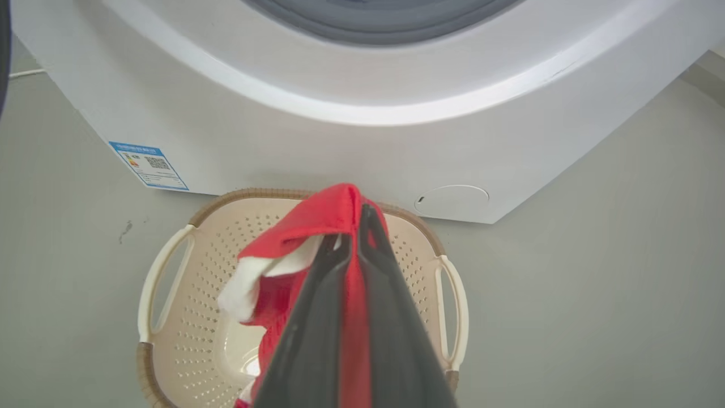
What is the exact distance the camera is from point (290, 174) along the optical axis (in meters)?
0.40

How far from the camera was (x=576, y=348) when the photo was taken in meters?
0.44

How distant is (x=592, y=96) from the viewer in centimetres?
26.2

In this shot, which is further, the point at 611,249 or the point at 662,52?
the point at 611,249

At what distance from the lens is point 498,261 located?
0.51 m

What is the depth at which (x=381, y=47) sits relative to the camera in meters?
0.26

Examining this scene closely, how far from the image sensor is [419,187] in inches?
16.30

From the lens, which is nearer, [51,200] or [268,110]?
[268,110]

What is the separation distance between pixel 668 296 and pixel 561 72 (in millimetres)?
585

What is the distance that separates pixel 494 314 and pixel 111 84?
0.59 metres

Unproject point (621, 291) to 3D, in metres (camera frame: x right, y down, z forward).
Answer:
(0.492, 0.179, 0.503)

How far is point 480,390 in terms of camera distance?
1.290 feet

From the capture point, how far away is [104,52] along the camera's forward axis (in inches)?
9.74

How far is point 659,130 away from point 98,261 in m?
1.40

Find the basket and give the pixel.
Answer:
(169, 254)

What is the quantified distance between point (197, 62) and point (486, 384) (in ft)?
1.78

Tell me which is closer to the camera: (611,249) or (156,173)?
(156,173)

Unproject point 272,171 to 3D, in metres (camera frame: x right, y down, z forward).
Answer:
(-0.125, -0.035, 0.398)
